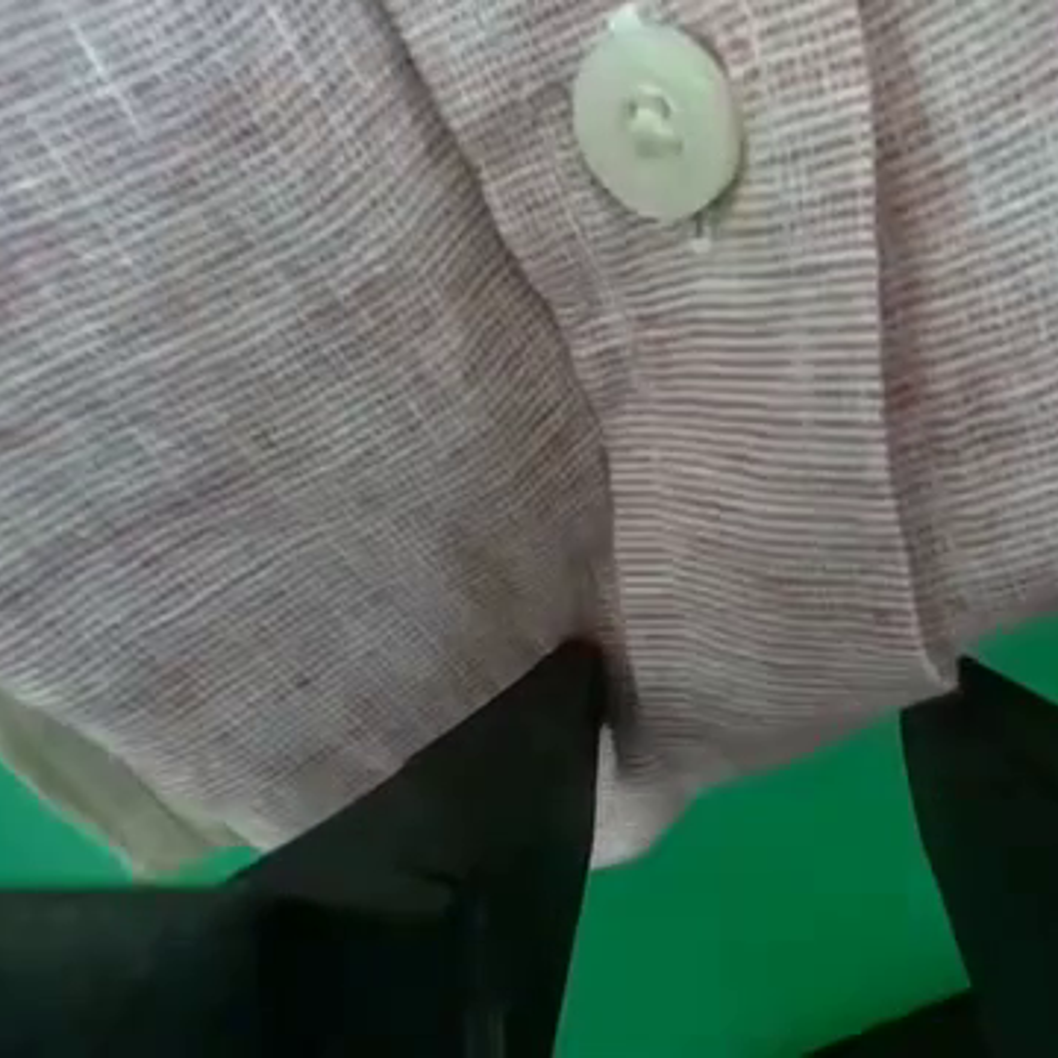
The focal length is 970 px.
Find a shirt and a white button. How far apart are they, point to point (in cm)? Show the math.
Shirt: at (257, 412), depth ≈ 8.7 cm
White button: at (656, 113), depth ≈ 7.1 cm
Difference across the image ≈ 4.2 cm
Depth difference = 8.7 - 7.1 = 1.6 cm
Total distance = √(difference across the image² + depth difference²) = √(4.2² + 1.6²) = 4.5 cm
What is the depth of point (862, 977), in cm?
25.1
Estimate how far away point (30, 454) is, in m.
0.083
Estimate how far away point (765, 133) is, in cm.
7.0
